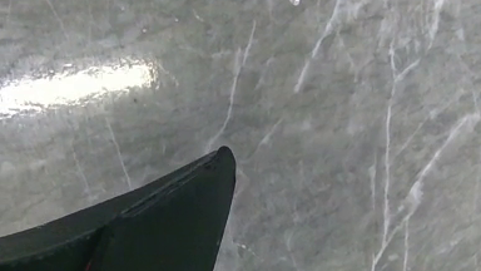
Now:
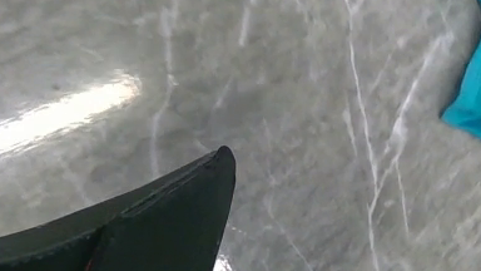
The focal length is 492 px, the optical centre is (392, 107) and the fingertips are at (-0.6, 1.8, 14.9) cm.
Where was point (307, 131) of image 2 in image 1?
[335, 178]
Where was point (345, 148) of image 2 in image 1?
[365, 200]
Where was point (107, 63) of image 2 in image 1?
[180, 87]
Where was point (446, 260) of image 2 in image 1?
out of view
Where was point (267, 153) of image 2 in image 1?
[297, 192]
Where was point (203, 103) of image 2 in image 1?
[252, 137]
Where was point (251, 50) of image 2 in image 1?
[303, 98]
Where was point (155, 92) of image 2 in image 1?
[215, 119]
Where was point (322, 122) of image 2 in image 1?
[350, 172]
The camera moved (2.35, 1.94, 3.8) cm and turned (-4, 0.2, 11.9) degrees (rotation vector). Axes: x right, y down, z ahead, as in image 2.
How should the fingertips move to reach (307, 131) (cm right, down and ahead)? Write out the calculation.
Same point in image 1: (335, 178)
Lens distortion: small
With the camera's turn undone = (335, 178) rotated by (4, -0.2, -11.9) degrees = (346, 154)
Disparity in x = 346 − 307 = 39 px
Pixels from centre = 346 − 392 = -46 px
Depth = (focal length × move right − pixels from centre × move ahead) / disparity = (492 × 2.35 − (-46) × 3.8) / 39 = (1156.2 − (-174.8)) / 39 = 1331 / 39 = 34.1 cm
Right of the camera = (x − centre x) × depth / focal length = (307 − 392) × 34.1 / 492 = -5.9 cm
Down from the camera = (y − centre y) × depth / focal length = (131 − 107) × 34.1 / 492 = 1.7 cm
Offset = (right, down, depth) − fingertips = (-5.9, 1.7, 34.1) − (-0.6, 1.8, 14.9) = (-5.3, -0.1, 19.2) cm
Between the fingers? no
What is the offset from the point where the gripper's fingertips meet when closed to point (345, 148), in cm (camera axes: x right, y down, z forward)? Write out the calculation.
Same point in image 1: (365, 200)
Lens distortion: small
With the camera's turn undone = (365, 200) rotated by (4, -0.2, -11.9) degrees = (380, 169)
Disparity in x = 380 − 345 = 35 px
Pixels from centre = 380 − 392 = -12 px
Depth = (focal length × move right − pixels from centre × move ahead) / disparity = (492 × 2.35 − (-12) × 3.8) / 35 = (1156.2 − (-45.6)) / 35 = 1201.8 / 35 = 34.3 cm
Right of the camera = (x − centre x) × depth / focal length = (345 − 392) × 34.3 / 492 = -3.3 cm
Down from the camera = (y − centre y) × depth / focal length = (148 − 107) × 34.3 / 492 = 2.9 cm
Offset = (right, down, depth) − fingertips = (-3.3, 2.9, 34.3) − (-0.6, 1.8, 14.9) = (-2.7, 1.1, 19.4) cm
Between the fingers? no
